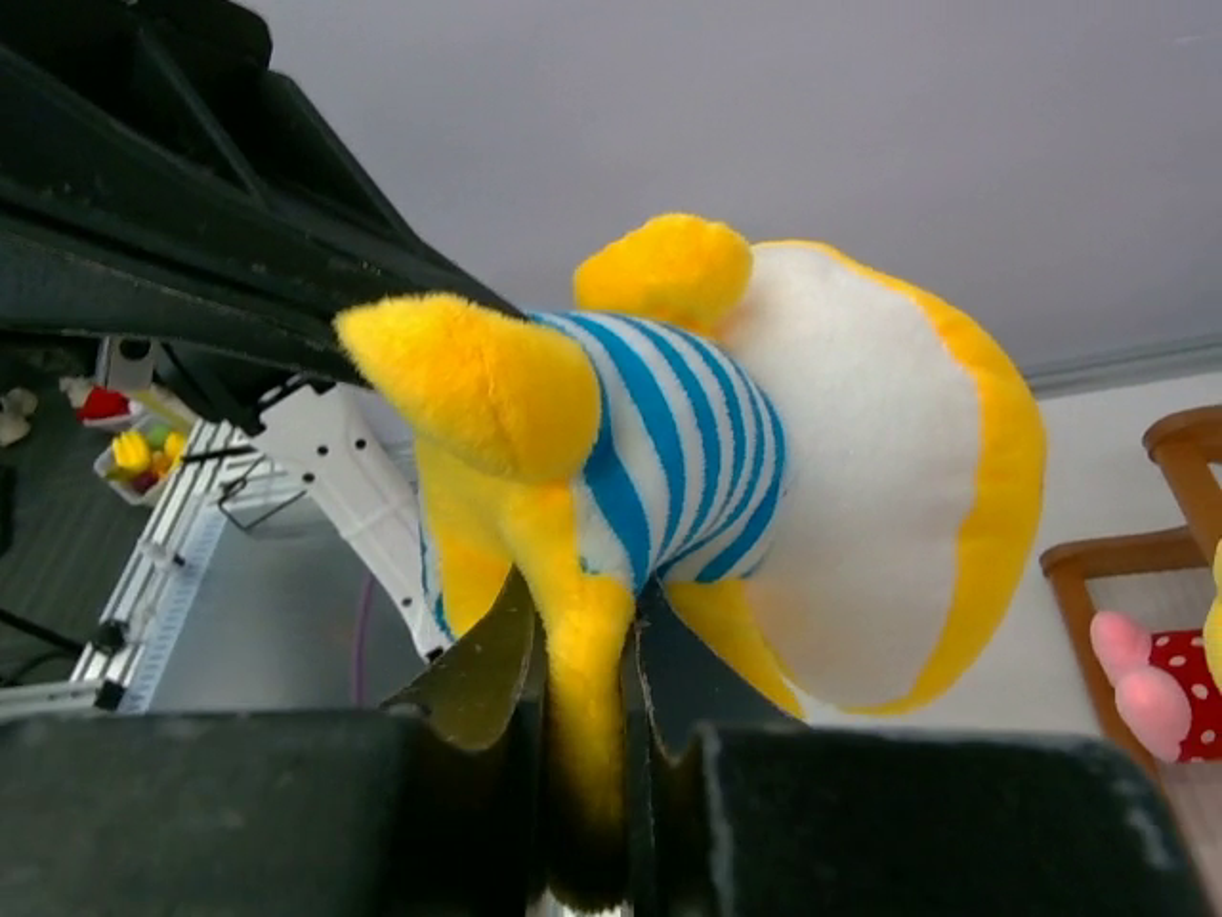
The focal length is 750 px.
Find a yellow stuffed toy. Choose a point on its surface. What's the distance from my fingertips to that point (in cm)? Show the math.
Where the fingertips would meet: pixel (592, 566), depth ≈ 14.9 cm
Yellow stuffed toy: pixel (774, 430), depth ≈ 15.0 cm
Forward = object depth - fingertip depth = 15.0 - 14.9 = 0.1 cm
Right of the fingertips ≈ 3.6 cm
Down from the fingertips ≈ -2.7 cm
Straight-line distance = sqrt(forward^2 + right^2 + down^2) = sqrt(0.1^2 + 3.6^2 + (-2.7)^2) = 4.5 cm
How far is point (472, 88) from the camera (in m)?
0.550
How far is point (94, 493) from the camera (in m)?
2.419
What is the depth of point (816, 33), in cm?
50.2
